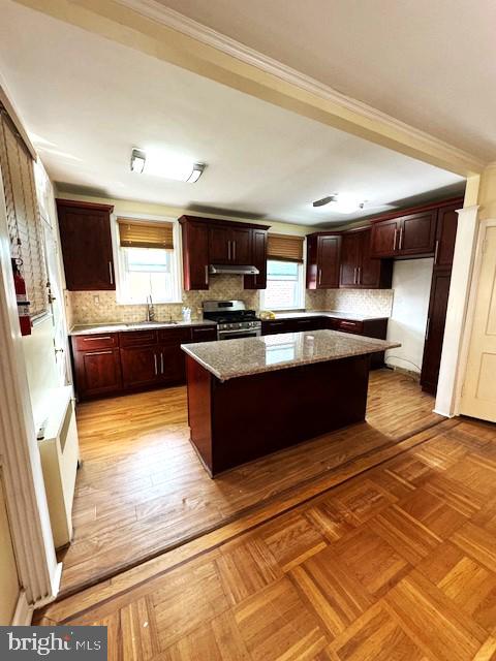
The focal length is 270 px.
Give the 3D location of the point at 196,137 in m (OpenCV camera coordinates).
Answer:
(-0.42, -1.57, 2.19)

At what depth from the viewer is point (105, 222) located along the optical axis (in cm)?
344

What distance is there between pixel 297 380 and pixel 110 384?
2513mm

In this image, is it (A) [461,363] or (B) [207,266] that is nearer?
(A) [461,363]

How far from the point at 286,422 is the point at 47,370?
1940 millimetres

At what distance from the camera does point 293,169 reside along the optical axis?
2.79 meters

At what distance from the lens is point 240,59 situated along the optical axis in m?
1.35

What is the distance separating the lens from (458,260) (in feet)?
9.31

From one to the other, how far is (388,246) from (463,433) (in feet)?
8.78

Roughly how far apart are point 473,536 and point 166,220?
4.67 meters

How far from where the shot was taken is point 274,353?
2.18 metres

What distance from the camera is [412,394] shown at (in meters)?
3.68

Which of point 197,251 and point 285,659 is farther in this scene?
point 197,251

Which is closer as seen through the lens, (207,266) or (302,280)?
(207,266)

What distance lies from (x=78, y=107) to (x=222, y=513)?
2.90m

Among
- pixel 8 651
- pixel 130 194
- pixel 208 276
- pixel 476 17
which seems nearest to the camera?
pixel 8 651

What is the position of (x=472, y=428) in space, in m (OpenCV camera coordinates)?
(2.36, 1.03, 2.82)

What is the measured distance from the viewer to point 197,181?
10.2ft

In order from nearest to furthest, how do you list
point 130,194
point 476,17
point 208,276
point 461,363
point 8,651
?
point 8,651, point 476,17, point 461,363, point 130,194, point 208,276

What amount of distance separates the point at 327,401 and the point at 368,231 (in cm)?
325

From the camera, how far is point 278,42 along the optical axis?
1.31 meters

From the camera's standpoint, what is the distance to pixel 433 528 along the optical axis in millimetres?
1665

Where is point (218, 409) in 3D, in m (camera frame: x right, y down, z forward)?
(-0.22, 0.59, 2.02)
